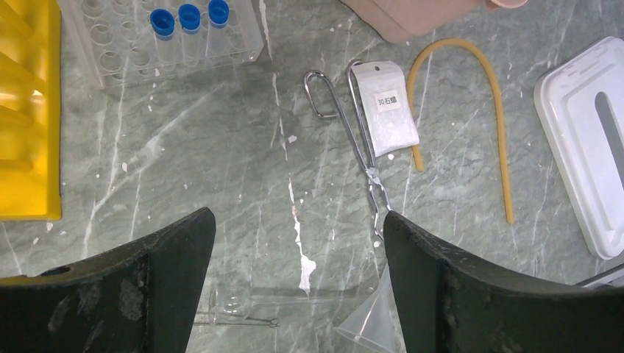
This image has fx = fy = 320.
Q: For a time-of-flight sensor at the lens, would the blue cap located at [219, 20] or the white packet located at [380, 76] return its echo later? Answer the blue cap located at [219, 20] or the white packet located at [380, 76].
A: the white packet
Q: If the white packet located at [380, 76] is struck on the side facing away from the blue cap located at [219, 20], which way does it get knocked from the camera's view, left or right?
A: left
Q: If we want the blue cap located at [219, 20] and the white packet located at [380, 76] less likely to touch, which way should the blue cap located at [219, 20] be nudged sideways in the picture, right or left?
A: left
